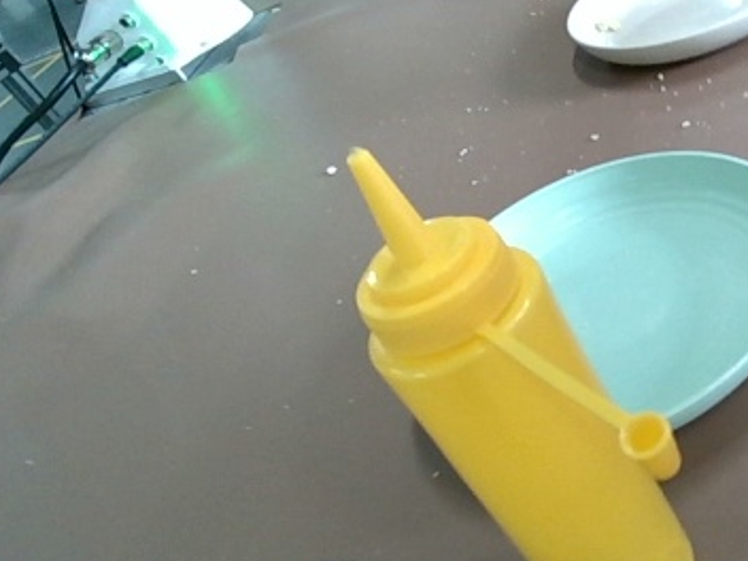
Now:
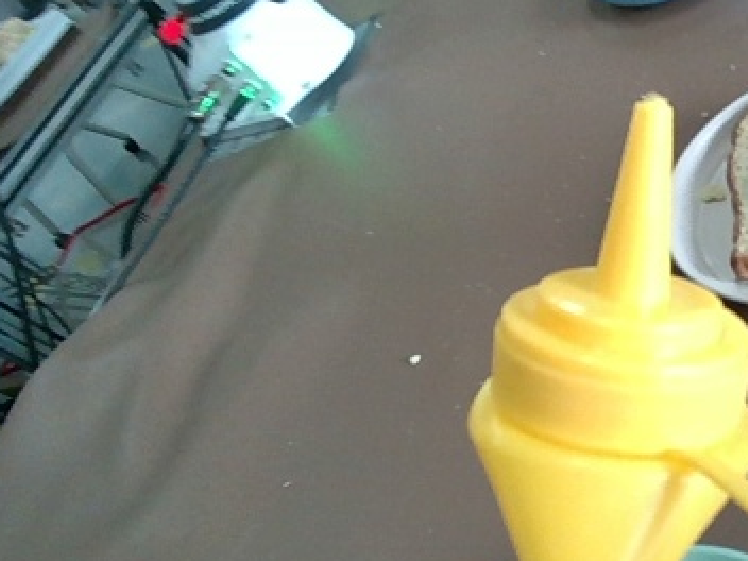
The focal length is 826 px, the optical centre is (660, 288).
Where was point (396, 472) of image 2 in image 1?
[314, 236]
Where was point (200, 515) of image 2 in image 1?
[89, 316]
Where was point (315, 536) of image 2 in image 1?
[227, 292]
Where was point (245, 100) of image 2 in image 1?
[139, 52]
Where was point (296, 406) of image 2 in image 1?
[201, 227]
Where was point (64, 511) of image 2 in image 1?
out of view
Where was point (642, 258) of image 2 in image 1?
moved
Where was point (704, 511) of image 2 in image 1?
moved
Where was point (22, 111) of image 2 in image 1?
out of view
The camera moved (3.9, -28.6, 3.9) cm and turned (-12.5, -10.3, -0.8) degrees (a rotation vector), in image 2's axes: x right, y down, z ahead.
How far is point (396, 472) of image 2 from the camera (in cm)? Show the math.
Match in image 1: (314, 236)
Lens distortion: small
With the camera's turn undone = (314, 236) rotated by (12.5, 10.3, 0.8) degrees = (471, 54)
Disparity in y = 54 - 472 = -418 px
Pixels from centre = 54 - 288 = -234 px
Depth = (focal length × move down - pixels from centre × move ahead) / disparity = (826 × (-28.6) - (-234) × 3.9) / (-418) = (-23623.6 - (-912.6)) / (-418) = -22711 / (-418) = 54.3 cm
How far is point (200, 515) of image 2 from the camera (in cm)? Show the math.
Match in image 1: (89, 316)
Lens distortion: small
With the camera's turn undone = (89, 316) rotated by (12.5, 10.3, 0.8) degrees = (280, 133)
Disparity in y = 133 - 515 = -382 px
Pixels from centre = 133 - 288 = -155 px
Depth = (focal length × move down - pixels from centre × move ahead) / disparity = (826 × (-28.6) - (-155) × 3.9) / (-382) = (-23623.6 - (-604.5)) / (-382) = -23019.1 / (-382) = 60.3 cm
